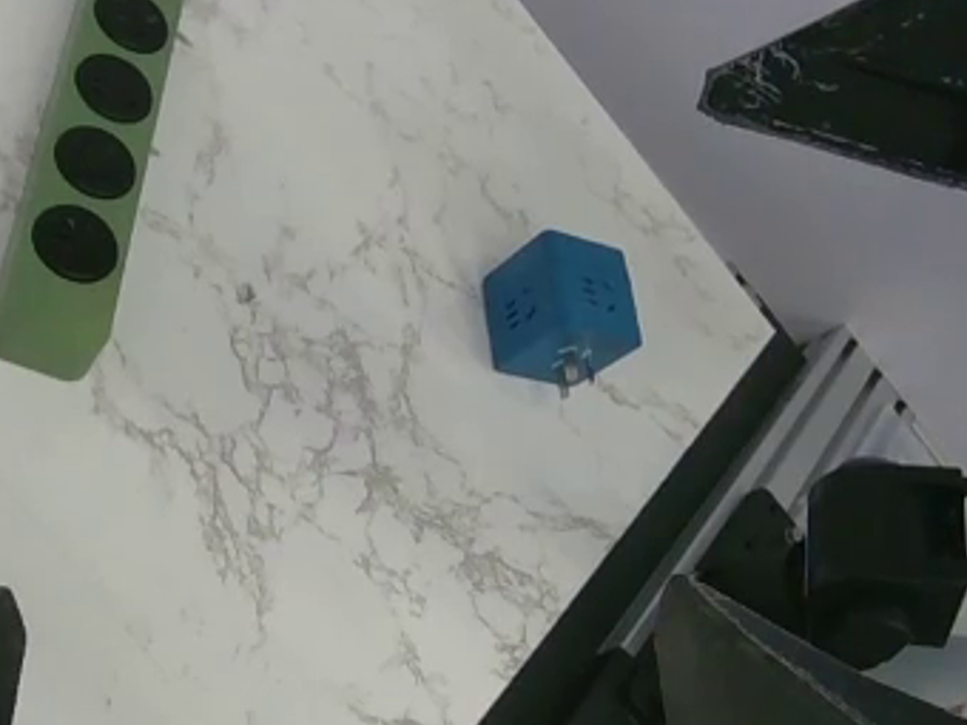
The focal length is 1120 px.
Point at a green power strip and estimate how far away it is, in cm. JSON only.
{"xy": [49, 325], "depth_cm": 45.0}
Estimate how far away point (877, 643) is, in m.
0.542
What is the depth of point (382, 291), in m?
0.593
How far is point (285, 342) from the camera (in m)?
0.546
